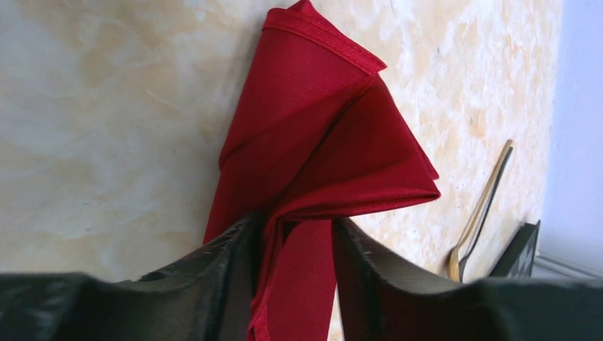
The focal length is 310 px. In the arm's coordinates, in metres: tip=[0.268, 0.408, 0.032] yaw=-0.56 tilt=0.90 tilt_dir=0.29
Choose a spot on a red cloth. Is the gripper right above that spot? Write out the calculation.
Red cloth: pixel (323, 159)
Where the gripper would land: (293, 214)
Gap right in the picture ≈ 0.007 m
Gap up in the picture ≈ 0.028 m
Picture right, in the arm's axes = (cos(yaw), sin(yaw)) = (cos(-0.56), sin(-0.56)) = (0.847, -0.531)
Picture up, in the arm's axes = (-sin(yaw), cos(yaw)) = (0.531, 0.847)
Move = gap right · picture right + gap up · picture up = 0.007 · (0.847, -0.531) + 0.028 · (0.531, 0.847) = (0.021, 0.020) m
Target = tip + move = (0.268, 0.408) + (0.021, 0.020) = (0.289, 0.428) m
Distance to move = √(0.021² + 0.020²) = 0.029 m
Lined up (within 0.02 m)? 0.029 ≥ 0.02, so no
